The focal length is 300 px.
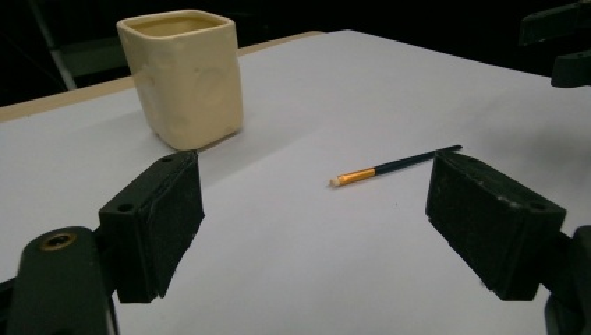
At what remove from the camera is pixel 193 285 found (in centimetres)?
18.7

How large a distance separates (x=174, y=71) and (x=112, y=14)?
178.1 centimetres

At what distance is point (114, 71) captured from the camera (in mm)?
1711

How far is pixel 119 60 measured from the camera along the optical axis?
61.14 inches

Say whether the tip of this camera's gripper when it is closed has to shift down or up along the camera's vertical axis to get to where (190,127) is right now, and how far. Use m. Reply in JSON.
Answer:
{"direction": "up", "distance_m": 0.038}

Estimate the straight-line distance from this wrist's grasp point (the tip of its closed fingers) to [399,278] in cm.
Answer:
12.1

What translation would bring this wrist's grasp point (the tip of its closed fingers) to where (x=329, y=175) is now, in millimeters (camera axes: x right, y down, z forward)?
(21, 5, 162)

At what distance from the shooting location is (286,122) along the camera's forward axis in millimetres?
347

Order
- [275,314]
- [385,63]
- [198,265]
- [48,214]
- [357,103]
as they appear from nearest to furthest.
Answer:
[275,314], [198,265], [48,214], [357,103], [385,63]

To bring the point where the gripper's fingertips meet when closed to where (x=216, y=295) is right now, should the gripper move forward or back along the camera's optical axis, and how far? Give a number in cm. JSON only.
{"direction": "forward", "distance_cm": 7.1}

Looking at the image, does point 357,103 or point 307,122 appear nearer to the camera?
point 307,122

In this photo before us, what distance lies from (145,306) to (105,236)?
13.4 centimetres

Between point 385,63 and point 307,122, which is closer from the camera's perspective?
point 307,122

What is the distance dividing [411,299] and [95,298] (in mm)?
178

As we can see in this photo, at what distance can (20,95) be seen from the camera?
5.325ft

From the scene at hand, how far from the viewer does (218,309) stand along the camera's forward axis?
0.176m

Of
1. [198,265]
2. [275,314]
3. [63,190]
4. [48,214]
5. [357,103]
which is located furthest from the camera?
[357,103]

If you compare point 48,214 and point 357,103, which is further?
point 357,103

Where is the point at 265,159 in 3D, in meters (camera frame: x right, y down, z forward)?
(-0.028, -0.007, 0.291)

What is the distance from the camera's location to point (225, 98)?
283 mm

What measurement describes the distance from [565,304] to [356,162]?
0.228m

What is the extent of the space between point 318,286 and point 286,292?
2.0 cm

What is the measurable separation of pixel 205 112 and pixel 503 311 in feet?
0.868

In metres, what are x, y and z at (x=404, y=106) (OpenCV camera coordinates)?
(0.139, -0.077, 0.383)

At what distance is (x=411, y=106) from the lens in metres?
0.383

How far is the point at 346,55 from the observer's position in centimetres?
53.8

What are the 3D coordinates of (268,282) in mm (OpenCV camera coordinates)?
(-17, 72, 190)
